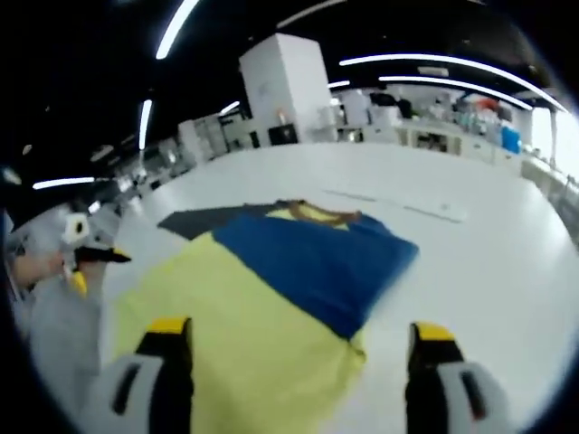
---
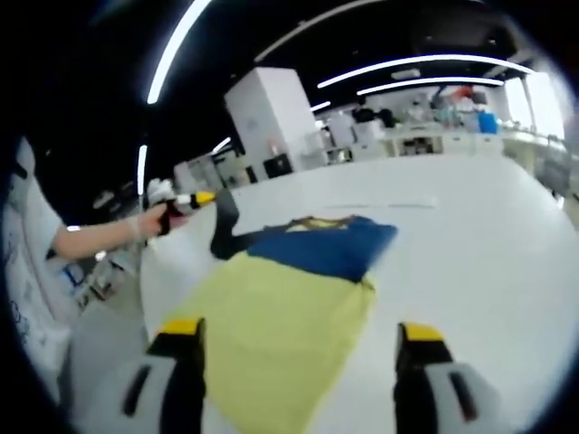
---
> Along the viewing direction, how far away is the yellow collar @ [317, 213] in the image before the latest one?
The distance between the lens and the yellow collar @ [317, 213] in the image before the latest one is 33.7 cm.
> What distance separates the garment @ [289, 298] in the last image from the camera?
The camera is separated from the garment @ [289, 298] in the last image by 27.7 cm.
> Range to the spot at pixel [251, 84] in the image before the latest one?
By my estimate, the spot at pixel [251, 84] in the image before the latest one is 240.9 cm from the camera.
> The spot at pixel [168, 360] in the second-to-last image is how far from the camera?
The depth at the spot at pixel [168, 360] in the second-to-last image is 5.2 cm.
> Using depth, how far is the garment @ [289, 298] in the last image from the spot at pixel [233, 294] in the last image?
The straight-line distance between the garment @ [289, 298] in the last image and the spot at pixel [233, 294] in the last image is 12.2 cm.
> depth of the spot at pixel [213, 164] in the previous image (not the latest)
The spot at pixel [213, 164] in the previous image (not the latest) appears at a camera distance of 135.6 cm.
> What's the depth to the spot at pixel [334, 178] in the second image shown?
Along the camera's viewing axis, the spot at pixel [334, 178] in the second image shown is 84.2 cm out.
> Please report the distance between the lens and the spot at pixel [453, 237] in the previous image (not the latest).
The depth at the spot at pixel [453, 237] in the previous image (not the latest) is 21.8 cm.
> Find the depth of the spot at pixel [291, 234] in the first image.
The picture puts the spot at pixel [291, 234] in the first image at a depth of 29.0 cm.
